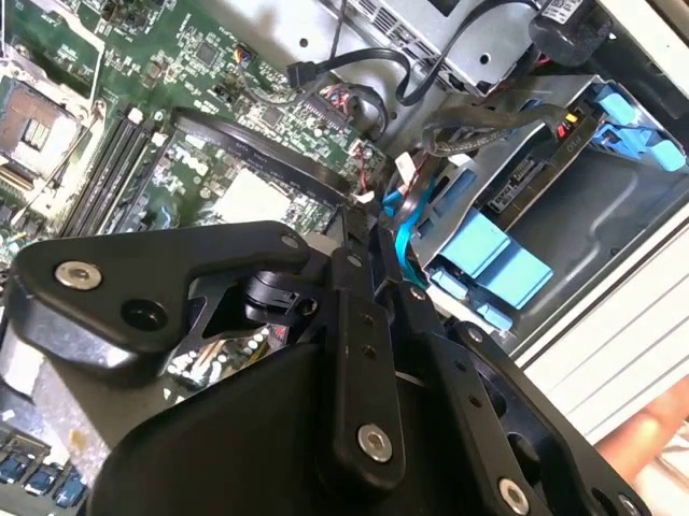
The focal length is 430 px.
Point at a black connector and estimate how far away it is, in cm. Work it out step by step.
Pixel: (303, 72)
Edge pixels: (287, 77), (317, 71)
Size in pixels = √((317 - 287)² + (77 - 71)²) = 31 px
Real size ≈ 2.0 cm
Depth = focal length × real size / size in pixels = 430 × 2.0 / 31 = 27.7 cm
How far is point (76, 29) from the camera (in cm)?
25.6
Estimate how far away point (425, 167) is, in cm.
22.3
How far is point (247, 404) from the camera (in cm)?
6.9
